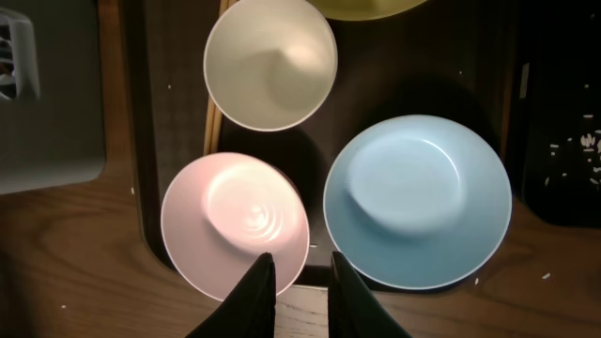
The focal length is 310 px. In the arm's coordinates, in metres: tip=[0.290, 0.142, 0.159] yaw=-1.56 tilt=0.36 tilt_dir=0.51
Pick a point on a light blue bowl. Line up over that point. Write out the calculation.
Light blue bowl: at (418, 192)
Where the gripper would land: (329, 198)
Offset right in the picture ~ 0.067 m
Offset up in the picture ~ -0.001 m
Picture right, in the arm's axes = (cos(yaw), sin(yaw)) = (cos(-1.56), sin(-1.56)) = (0.011, -1.000)
Picture up, in the arm's axes = (-sin(yaw), cos(yaw)) = (1.000, 0.011)
Move = offset right * picture right + offset up * picture up = 0.067 * (0.011, -1.000) + (-0.001) * (1.000, 0.011) = (0.000, -0.067) m
New position = tip + move = (0.290, 0.142) + (0.000, -0.067) = (0.290, 0.075) m
Distance to move = sqrt(0.000**2 + (-0.067)**2) = 0.067 m
Already lined up (within 0.02 m)? 0.067 >= 0.02, so no
